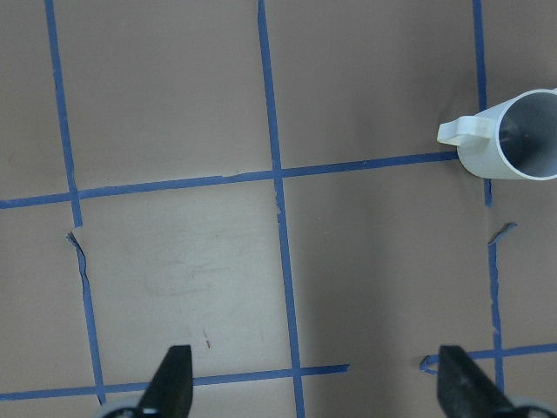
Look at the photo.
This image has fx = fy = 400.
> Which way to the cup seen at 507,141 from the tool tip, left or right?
right
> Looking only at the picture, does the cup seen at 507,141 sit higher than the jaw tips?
yes
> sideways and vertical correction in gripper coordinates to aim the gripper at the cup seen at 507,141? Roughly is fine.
24 cm right / 10 cm up
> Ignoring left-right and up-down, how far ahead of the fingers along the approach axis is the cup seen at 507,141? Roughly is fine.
about 31 cm
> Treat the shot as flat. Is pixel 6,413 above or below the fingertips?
below
